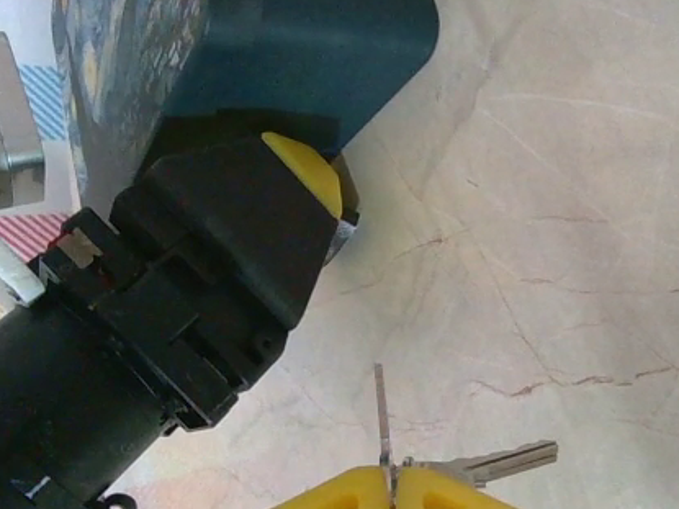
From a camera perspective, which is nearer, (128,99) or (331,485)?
(331,485)

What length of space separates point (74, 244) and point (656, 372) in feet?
0.47

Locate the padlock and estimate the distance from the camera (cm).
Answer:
[305, 172], 19.9 cm

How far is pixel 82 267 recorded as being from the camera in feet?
0.54

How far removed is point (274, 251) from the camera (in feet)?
0.60

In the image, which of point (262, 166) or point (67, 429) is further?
point (262, 166)

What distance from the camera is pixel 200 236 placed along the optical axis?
0.17 m

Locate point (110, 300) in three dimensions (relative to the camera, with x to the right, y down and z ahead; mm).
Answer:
(-55, 11, 159)

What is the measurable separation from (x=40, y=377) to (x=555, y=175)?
13.9cm

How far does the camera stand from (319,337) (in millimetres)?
275

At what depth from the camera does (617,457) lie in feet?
0.50

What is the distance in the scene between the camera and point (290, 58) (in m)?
0.17

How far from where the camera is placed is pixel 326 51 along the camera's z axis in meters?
0.17

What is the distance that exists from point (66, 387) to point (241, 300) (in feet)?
0.16

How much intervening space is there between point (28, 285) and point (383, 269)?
11.2 cm

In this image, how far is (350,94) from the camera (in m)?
0.20

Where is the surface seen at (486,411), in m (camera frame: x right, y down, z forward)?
(0.044, 0.047, 0.190)

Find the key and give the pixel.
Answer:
(496, 463)

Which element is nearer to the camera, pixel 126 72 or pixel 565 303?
pixel 565 303
